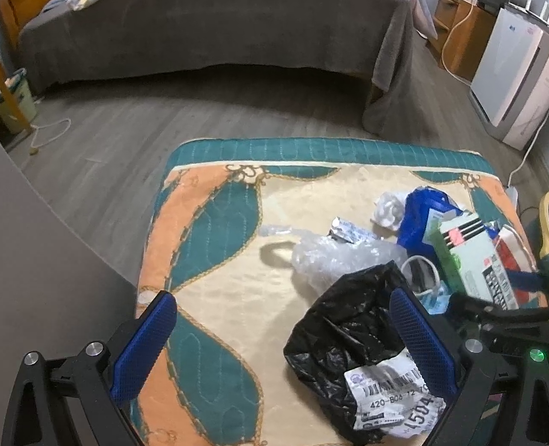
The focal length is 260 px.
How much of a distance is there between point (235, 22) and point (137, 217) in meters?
0.61

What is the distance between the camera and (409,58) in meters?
0.54

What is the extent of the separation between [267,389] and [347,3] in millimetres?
782

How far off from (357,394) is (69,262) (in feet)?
0.89

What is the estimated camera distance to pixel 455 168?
32.0 centimetres

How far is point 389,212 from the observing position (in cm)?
26.8

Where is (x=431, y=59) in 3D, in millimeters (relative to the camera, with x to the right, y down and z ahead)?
(977, -1027, 1209)

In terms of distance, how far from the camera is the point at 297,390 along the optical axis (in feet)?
0.63

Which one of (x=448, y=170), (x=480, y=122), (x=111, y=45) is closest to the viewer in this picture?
(x=448, y=170)

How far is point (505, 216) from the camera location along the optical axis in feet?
0.93

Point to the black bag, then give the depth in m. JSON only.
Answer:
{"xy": [348, 333], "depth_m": 0.176}

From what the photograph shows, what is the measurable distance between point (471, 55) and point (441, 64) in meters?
0.22

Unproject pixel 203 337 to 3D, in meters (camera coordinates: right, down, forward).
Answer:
(-0.064, 0.102, 0.215)

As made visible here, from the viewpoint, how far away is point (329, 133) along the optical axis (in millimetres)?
716

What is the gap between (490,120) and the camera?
0.78 metres

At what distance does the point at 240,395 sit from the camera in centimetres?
18.8

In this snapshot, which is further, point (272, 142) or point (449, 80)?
point (449, 80)
